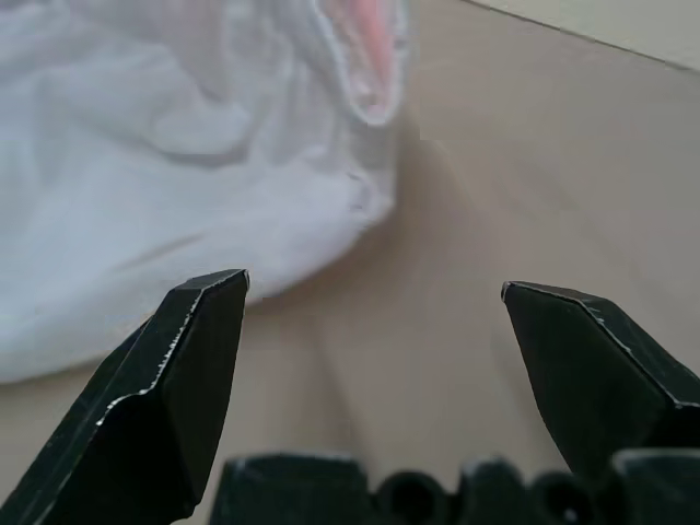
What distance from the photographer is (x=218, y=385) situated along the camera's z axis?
76 millimetres

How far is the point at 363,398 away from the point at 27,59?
27.7 centimetres

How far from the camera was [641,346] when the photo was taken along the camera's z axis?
6.4cm

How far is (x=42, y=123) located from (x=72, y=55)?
0.05 m

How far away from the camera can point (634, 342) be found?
0.07 m

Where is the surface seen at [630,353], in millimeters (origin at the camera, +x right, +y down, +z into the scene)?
(42, 14, 63)

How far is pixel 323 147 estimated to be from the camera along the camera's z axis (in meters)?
0.17

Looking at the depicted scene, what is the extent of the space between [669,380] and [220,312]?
0.231 ft

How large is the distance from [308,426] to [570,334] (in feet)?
0.31

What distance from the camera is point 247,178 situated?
204mm

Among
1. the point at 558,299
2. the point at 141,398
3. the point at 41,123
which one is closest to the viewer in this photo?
the point at 141,398

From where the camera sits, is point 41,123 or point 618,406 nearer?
point 618,406

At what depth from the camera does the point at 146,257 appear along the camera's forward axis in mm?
163

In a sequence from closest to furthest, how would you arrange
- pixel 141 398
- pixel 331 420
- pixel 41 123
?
pixel 141 398 < pixel 331 420 < pixel 41 123

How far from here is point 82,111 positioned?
0.779ft

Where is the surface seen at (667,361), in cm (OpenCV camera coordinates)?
(4.6, 1.4, 6.2)

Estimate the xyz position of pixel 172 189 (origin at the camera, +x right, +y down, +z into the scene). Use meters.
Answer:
(-0.082, -0.034, 0.207)

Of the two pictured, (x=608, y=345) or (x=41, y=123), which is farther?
(x=41, y=123)

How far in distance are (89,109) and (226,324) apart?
216mm

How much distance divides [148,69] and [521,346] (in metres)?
0.25

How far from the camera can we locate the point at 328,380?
151 mm

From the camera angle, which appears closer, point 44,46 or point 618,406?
point 618,406

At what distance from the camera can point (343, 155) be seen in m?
0.16
